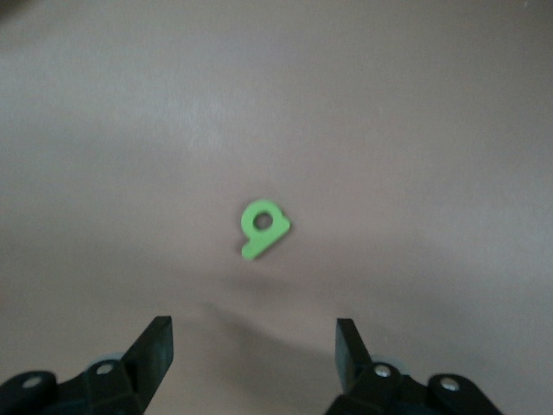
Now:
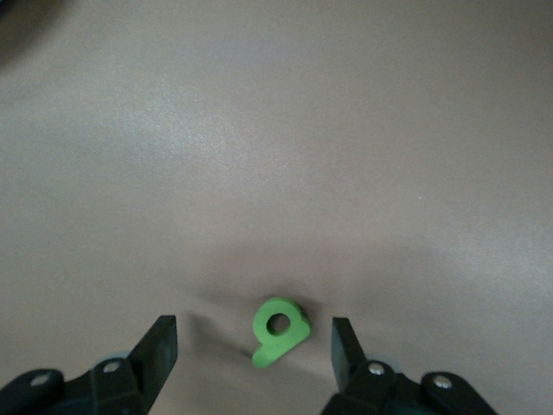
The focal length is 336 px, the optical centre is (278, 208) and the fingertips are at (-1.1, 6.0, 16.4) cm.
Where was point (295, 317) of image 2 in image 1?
[277, 215]
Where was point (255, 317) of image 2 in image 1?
[243, 216]
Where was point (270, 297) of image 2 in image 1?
[255, 199]
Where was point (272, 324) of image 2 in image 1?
[258, 222]
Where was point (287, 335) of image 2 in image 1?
[270, 231]
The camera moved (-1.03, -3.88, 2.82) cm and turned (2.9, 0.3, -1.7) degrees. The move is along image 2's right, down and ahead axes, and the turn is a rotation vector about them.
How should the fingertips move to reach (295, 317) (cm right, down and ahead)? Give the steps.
Same point in image 1: (277, 215)
Lens distortion: small
Without the rotation = (277, 215) rotated by (-2.9, -0.3, 1.7) degrees = (275, 232)
Parallax in y = 232 - 317 = -85 px
Pixels from centre = 232 - 208 = 24 px
Depth = (focal length · move down - pixels from centre · move ahead) / parallax = (336 · (-3.88) - 24 · 2.82) / (-85) = (-1303.68 - 67.68) / (-85) = -1371.36 / (-85) = 16.1 cm
Right of the camera = (x - centre x) · depth / focal length = (295 - 278) · 16.1 / 336 = 0.8 cm
Down from the camera = (y - centre y) · depth / focal length = (317 - 208) · 16.1 / 336 = 5.2 cm
From the fingertips = (right, down, depth) - fingertips = (0.8, 5.2, 16.1) - (-1.1, 6.0, 16.4) = (1.9, -0.8, -0.3) cm
Is that point where the fingertips would close? yes
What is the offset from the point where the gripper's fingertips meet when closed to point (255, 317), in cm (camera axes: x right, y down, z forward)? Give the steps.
Same point in image 1: (243, 216)
Lens distortion: small
Without the rotation = (243, 216) rotated by (-2.9, -0.3, 1.7) degrees = (241, 232)
Parallax in y = 232 - 317 = -85 px
Pixels from centre = 232 - 208 = 24 px
Depth = (focal length · move down - pixels from centre · move ahead) / parallax = (336 · (-3.88) - 24 · 2.82) / (-85) = (-1303.68 - 67.68) / (-85) = -1371.36 / (-85) = 16.1 cm
Right of the camera = (x - centre x) · depth / focal length = (255 - 278) · 16.1 / 336 = -1.1 cm
Down from the camera = (y - centre y) · depth / focal length = (317 - 208) · 16.1 / 336 = 5.2 cm
From the fingertips = (right, down, depth) - fingertips = (-1.1, 5.2, 16.1) - (-1.1, 6.0, 16.4) = (0.0, -0.8, -0.3) cm
Is that point where the fingertips would close? yes
